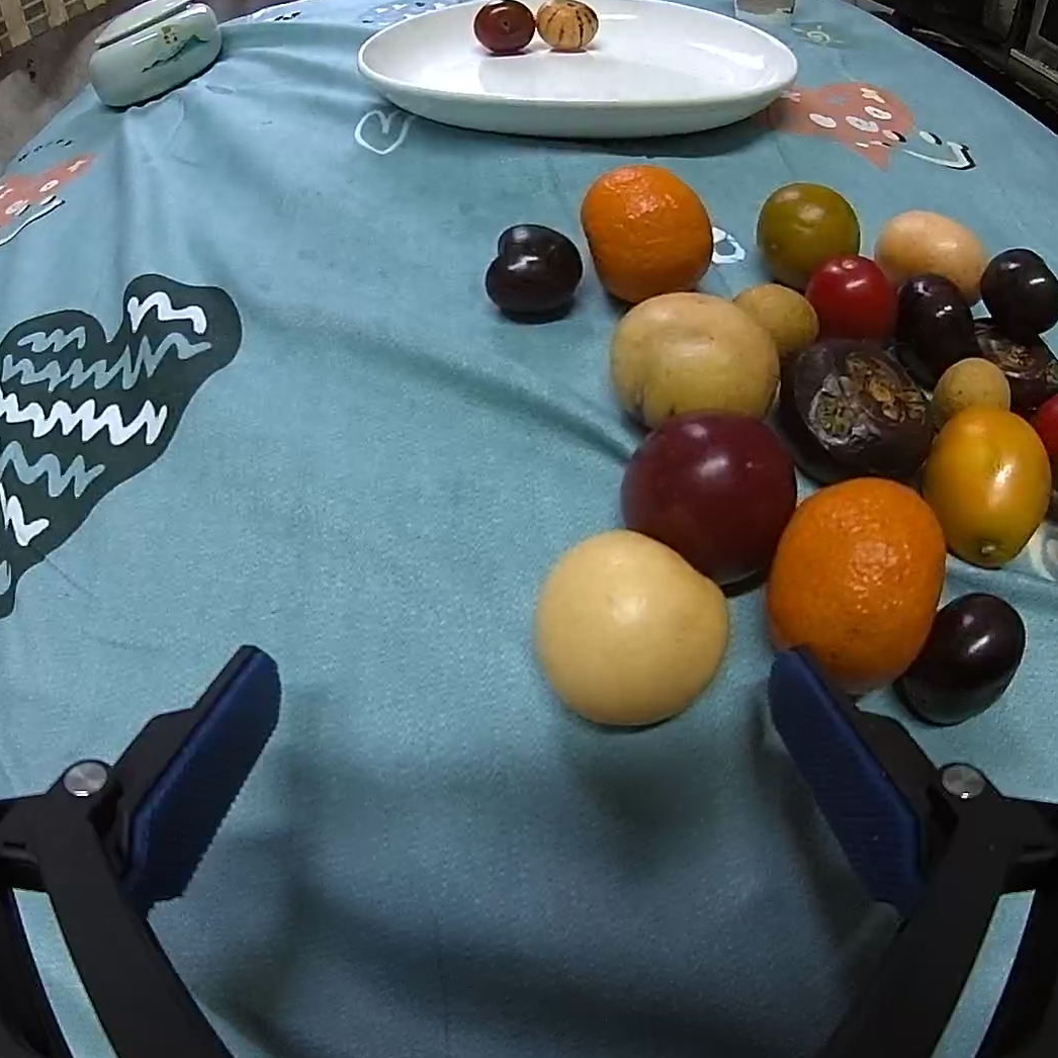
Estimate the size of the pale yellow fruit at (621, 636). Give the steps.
Physical span ≈ 3.6 cm
Edges: (565, 706), (684, 560)
Span in the image = √((684 - 565)² + (706 - 560)²) = 188 px
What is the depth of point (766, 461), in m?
0.12
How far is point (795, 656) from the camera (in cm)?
10.1
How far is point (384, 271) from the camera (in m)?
0.22
